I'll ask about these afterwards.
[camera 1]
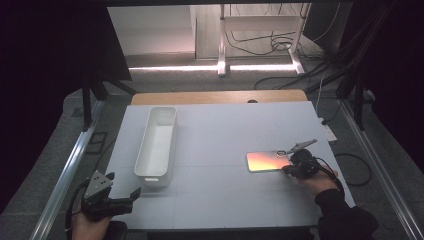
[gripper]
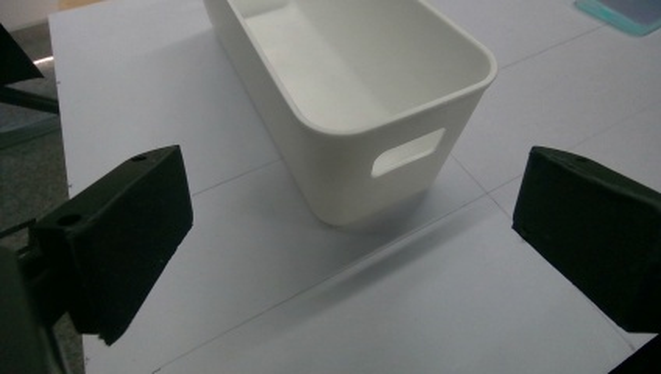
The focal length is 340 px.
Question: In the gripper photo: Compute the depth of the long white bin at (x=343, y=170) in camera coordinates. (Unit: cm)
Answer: 15.2 centimeters.

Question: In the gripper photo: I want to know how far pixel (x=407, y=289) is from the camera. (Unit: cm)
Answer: 19.1 centimeters.

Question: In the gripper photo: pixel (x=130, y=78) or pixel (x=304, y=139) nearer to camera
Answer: Pixel (x=304, y=139).

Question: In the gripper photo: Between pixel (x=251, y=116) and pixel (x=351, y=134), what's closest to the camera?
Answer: Pixel (x=351, y=134).

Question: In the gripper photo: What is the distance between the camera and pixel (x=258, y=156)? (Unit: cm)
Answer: 24.5 centimeters.

